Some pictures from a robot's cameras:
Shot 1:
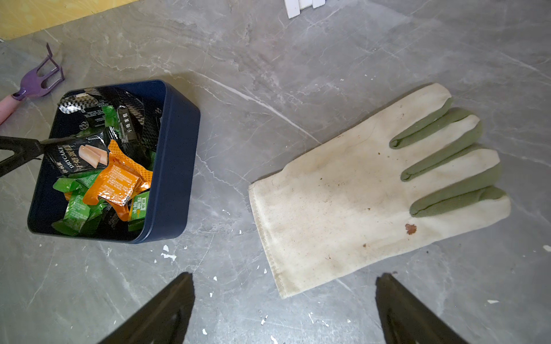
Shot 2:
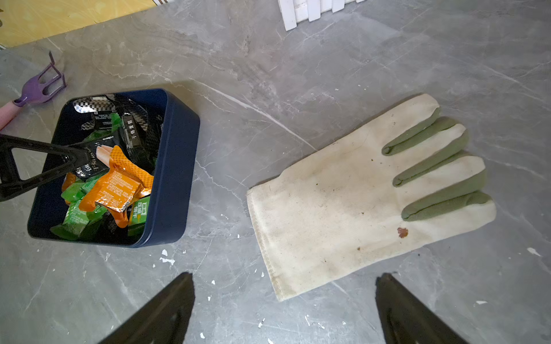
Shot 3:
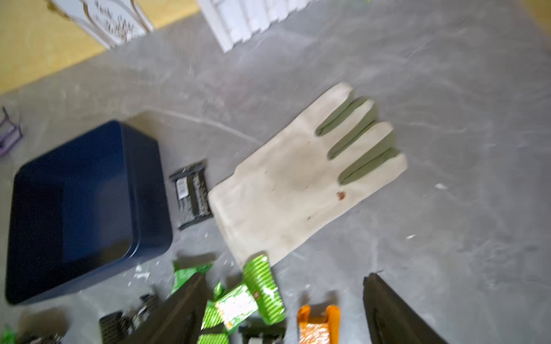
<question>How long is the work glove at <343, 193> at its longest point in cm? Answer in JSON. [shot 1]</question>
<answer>{"result_cm": 25}</answer>
